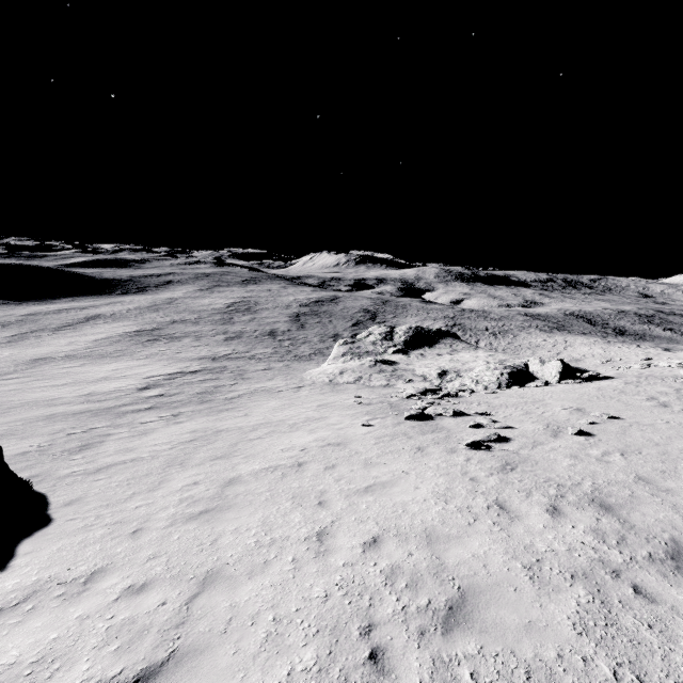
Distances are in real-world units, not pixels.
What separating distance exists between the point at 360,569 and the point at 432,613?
4.58 feet

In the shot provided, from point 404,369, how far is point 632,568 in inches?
1092

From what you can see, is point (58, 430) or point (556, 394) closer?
point (58, 430)

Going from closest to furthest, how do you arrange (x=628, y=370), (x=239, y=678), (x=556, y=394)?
1. (x=239, y=678)
2. (x=556, y=394)
3. (x=628, y=370)

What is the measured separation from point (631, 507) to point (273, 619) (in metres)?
7.69

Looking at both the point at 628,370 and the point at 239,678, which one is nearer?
the point at 239,678

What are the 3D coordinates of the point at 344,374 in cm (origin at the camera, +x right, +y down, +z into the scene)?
(25, 311, 3259)

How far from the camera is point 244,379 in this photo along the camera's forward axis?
3139cm

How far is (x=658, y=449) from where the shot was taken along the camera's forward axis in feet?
34.7

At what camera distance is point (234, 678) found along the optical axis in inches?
160

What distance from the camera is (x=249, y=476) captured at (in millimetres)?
10289

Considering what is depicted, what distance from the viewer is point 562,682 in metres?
3.85

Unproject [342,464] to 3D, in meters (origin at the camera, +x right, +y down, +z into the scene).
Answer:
(0.02, 3.92, 10.87)

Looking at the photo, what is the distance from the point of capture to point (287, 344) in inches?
2186

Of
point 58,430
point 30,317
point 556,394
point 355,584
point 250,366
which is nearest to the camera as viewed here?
point 355,584

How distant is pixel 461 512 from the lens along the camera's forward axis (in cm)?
752

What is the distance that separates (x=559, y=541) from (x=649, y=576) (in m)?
1.26

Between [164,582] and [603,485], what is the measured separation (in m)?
9.90

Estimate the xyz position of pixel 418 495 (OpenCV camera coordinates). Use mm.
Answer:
(1917, 3821, 8461)

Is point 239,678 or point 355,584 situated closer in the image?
point 239,678

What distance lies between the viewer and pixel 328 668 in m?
4.11

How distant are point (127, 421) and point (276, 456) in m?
10.9

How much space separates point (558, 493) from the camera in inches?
322
